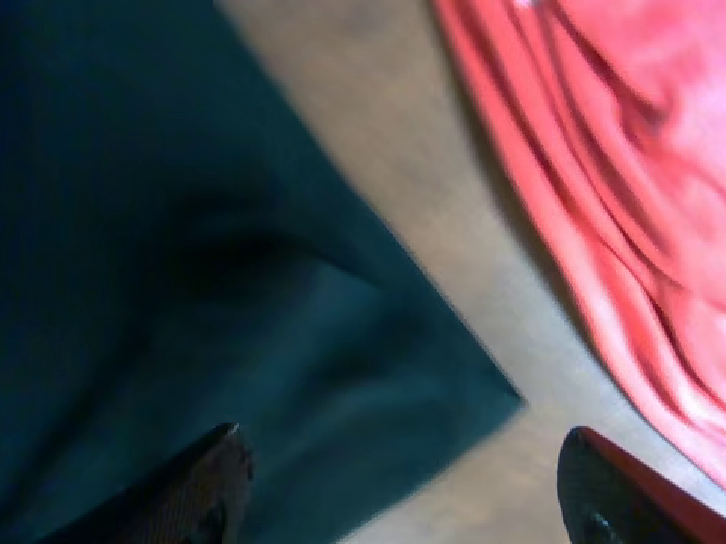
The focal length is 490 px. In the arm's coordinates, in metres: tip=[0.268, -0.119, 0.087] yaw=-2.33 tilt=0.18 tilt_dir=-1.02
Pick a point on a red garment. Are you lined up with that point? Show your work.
Red garment: at (687, 114)
Spot straight below the gripper: (391, 295)
Offset right in the image ≈ 0.091 m
Offset up in the image ≈ 0.067 m
Image right, in the arm's axes = (cos(yaw), sin(yaw)) = (cos(-2.33), sin(-2.33)) = (-0.688, -0.725)
Image up, in the arm's axes = (-sin(yaw), cos(yaw)) = (0.725, -0.688)
Move = offset right * image right + offset up * image up = 0.091 * (-0.688, -0.725) + 0.067 * (0.725, -0.688) = (-0.014, -0.112) m
Target = tip + move = (0.268, -0.119) + (-0.014, -0.112) = (0.254, -0.231) m
Distance to move = sqrt((-0.014)^2 + (-0.112)^2) = 0.113 m
Lined up (within 0.02 m)? 0.113 >= 0.02, so no
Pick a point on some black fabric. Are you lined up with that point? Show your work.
Black fabric: at (176, 289)
Spot straight below the gripper: (391, 295)
Offset right in the image ≈ -0.084 m
Offset up in the image ≈ 0.003 m
Image right, in the arm's axes = (cos(yaw), sin(yaw)) = (cos(-2.33), sin(-2.33)) = (-0.688, -0.725)
Image up, in the arm's axes = (-sin(yaw), cos(yaw)) = (0.725, -0.688)
Move = offset right * image right + offset up * image up = -0.084 * (-0.688, -0.725) + 0.003 * (0.725, -0.688) = (0.060, 0.059) m
Target = tip + move = (0.268, -0.119) + (0.060, 0.059) = (0.328, -0.060) m
Distance to move = sqrt(0.060^2 + 0.059^2) = 0.084 m
Lined up (within 0.02 m)? 0.084 >= 0.02, so no
